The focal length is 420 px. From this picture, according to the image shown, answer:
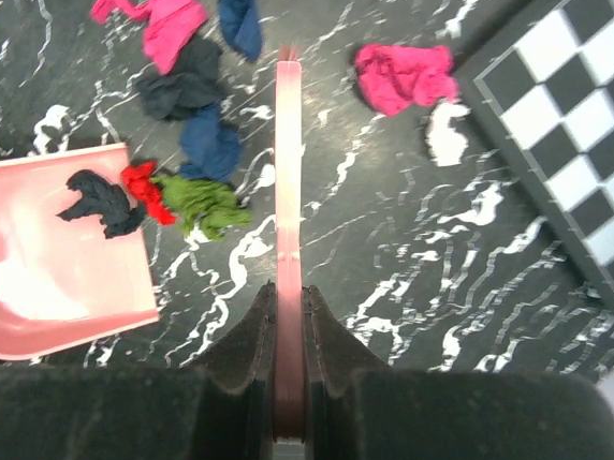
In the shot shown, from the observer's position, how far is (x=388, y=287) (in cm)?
38.1

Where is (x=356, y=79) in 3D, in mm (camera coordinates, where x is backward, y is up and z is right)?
(-318, 112, 37)

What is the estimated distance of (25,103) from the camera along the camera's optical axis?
0.949 feet

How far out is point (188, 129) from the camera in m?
0.30

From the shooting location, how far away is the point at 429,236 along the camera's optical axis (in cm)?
37.0

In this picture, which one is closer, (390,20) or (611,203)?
(390,20)

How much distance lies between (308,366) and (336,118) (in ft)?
0.89

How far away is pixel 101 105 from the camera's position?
0.30 metres

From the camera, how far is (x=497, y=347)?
1.387 ft

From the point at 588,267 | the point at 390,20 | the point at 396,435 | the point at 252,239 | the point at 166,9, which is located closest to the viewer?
the point at 396,435

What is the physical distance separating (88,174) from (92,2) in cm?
11.4

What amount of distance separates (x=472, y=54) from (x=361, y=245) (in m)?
0.17

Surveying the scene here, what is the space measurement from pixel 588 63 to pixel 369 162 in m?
0.18

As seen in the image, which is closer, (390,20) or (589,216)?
(390,20)

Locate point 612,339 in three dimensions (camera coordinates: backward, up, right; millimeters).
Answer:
(-441, -114, 319)

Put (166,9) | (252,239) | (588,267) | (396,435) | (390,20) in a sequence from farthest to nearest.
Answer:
(588,267)
(252,239)
(390,20)
(166,9)
(396,435)

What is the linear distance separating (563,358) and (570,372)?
0.87 inches

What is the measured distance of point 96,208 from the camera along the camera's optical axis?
0.30 meters

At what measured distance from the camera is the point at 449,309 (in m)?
0.40

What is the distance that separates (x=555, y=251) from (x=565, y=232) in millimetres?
36

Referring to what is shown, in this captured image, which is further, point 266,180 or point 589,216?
point 589,216

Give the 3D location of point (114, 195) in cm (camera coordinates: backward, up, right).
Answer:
(-30.6, 2.5, -14.2)

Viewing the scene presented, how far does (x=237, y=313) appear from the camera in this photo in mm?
368
